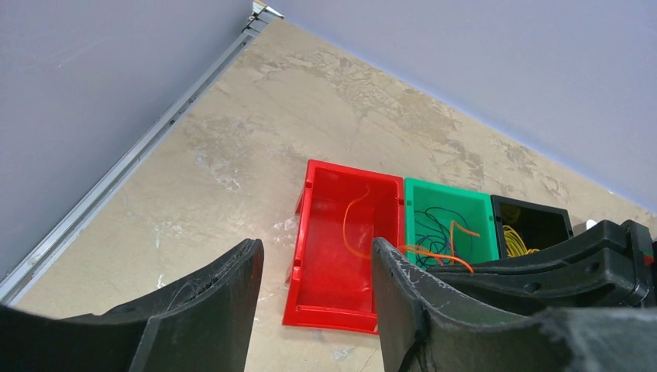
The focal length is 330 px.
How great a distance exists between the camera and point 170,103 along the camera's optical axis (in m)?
0.485

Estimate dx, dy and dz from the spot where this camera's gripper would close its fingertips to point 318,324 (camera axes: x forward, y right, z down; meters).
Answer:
(0.209, -0.009, 0.120)

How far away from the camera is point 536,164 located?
59.2 centimetres

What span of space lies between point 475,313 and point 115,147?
0.486 meters

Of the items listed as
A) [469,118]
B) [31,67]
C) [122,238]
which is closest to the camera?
[31,67]

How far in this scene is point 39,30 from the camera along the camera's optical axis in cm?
27.4

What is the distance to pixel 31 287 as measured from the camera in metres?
0.339

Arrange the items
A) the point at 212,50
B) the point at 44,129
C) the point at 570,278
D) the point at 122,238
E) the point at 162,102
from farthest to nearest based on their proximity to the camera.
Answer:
the point at 212,50 → the point at 162,102 → the point at 122,238 → the point at 44,129 → the point at 570,278

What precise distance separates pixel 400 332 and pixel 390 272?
1.9 cm

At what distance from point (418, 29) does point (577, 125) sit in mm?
309

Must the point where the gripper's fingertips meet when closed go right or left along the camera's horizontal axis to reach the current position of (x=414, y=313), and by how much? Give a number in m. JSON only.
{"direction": "right", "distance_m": 0.026}

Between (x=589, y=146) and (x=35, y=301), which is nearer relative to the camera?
(x=35, y=301)

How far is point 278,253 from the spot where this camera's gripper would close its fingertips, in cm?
27.7

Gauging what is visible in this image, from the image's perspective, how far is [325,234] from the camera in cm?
43.7

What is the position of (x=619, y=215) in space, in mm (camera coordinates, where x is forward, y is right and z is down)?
(587, 510, 46)

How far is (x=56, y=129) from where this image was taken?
1.097ft

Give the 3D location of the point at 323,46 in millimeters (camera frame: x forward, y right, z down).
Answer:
(591, -18, -253)

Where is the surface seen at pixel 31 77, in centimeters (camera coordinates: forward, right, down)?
(28.6, -26.2, -9.7)

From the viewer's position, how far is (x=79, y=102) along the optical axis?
0.347m

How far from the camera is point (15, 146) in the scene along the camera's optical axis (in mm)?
303

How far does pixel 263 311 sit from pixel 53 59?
32.1cm

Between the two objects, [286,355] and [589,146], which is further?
[589,146]

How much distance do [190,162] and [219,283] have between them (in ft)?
1.265

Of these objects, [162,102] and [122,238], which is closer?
[122,238]

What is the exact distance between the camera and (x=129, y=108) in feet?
1.393

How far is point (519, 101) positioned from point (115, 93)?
0.596 meters

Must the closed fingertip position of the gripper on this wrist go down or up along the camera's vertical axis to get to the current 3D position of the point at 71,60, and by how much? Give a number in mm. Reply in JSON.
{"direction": "up", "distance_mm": 148}
